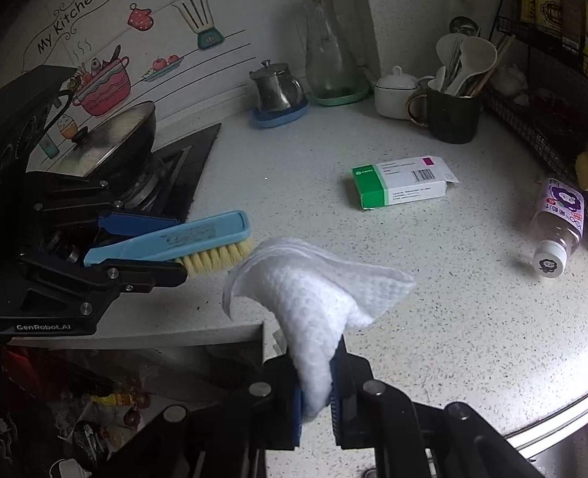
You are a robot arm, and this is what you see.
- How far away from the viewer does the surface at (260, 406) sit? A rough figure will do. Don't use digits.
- Seven centimetres.
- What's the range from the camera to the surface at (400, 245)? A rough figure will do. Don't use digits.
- Twenty-eight centimetres.
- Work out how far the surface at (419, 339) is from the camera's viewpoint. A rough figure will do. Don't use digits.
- Twenty-two centimetres.
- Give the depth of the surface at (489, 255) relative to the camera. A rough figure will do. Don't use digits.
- Twenty-four centimetres.
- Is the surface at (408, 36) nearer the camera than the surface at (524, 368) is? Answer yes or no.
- No.
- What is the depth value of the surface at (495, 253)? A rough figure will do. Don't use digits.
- Twenty-four centimetres.
